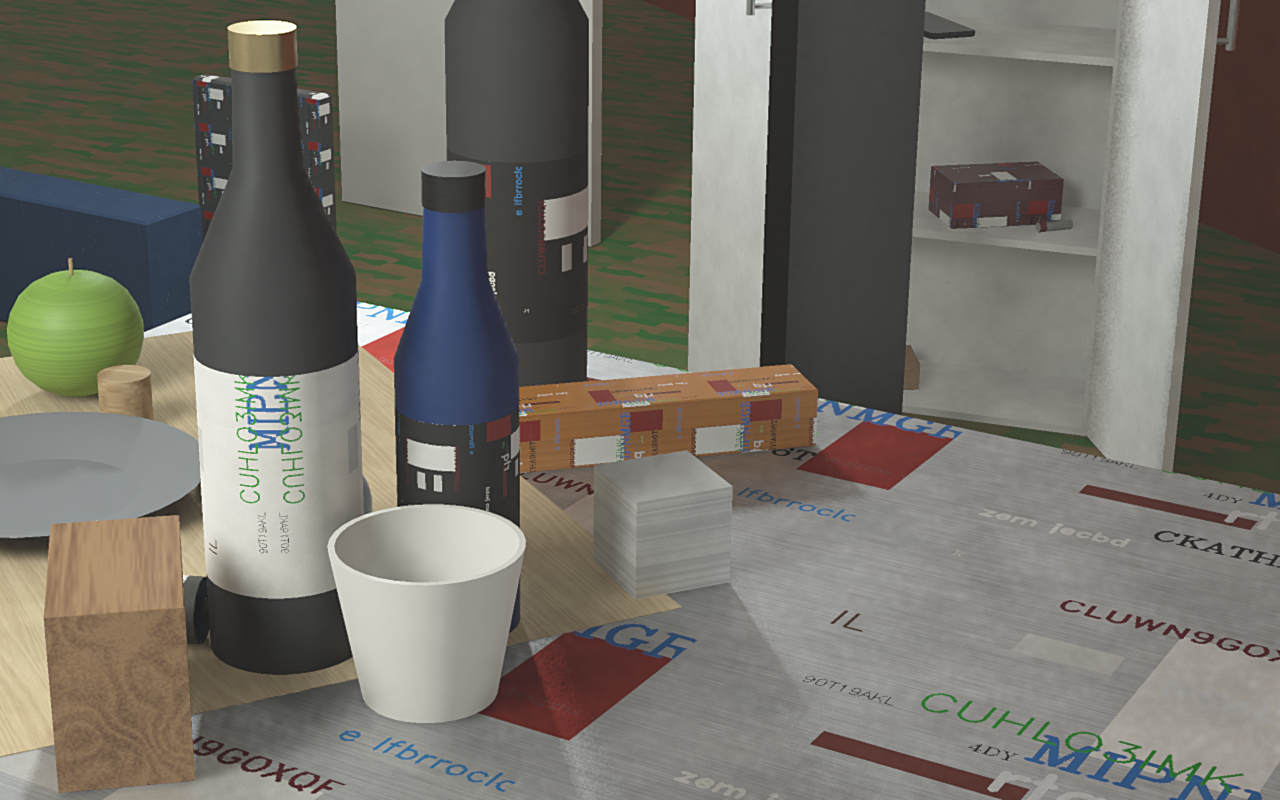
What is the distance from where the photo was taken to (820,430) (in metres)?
1.395

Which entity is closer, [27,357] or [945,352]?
[27,357]

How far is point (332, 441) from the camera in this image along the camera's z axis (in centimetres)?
105.6

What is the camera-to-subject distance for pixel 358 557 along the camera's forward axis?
42.04 inches

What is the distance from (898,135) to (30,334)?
1.450m

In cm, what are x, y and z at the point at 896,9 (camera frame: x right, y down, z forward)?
(28.9, -44.0, 257.7)

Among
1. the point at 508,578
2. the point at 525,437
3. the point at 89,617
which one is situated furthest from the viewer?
the point at 525,437

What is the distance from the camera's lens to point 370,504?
1198 mm

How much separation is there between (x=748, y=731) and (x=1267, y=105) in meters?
3.086

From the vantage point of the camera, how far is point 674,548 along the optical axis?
3.826ft

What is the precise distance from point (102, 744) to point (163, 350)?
57.5cm

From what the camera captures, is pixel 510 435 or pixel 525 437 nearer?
pixel 510 435

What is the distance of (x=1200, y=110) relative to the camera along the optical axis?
265.7 cm

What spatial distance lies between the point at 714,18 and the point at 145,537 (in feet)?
6.840

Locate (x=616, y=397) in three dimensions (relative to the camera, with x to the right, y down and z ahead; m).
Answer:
(-0.014, -0.001, 1.338)

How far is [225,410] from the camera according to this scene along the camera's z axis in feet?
3.420

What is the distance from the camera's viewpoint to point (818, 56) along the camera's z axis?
7.954 ft

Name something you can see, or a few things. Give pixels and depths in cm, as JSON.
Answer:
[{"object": "cube", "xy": [662, 524], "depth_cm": 115.8}, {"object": "cup", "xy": [428, 625], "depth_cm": 101.4}]
